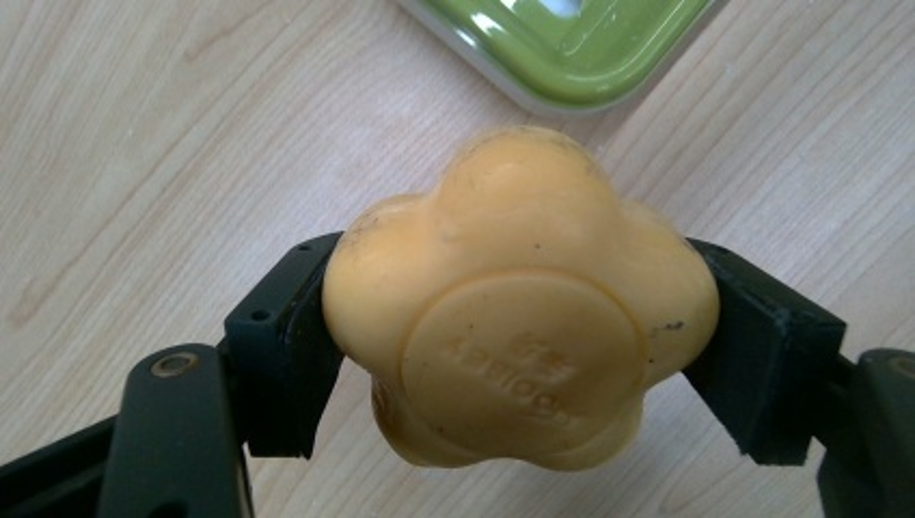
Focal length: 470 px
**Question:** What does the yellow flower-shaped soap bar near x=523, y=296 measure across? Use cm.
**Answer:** ~5.4 cm.

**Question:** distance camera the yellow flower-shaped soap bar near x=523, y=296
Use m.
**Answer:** ~0.058 m.

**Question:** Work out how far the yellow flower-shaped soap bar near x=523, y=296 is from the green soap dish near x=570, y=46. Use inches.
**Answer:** ~4.3 in.

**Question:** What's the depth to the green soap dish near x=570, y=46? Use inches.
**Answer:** ~5.5 in.

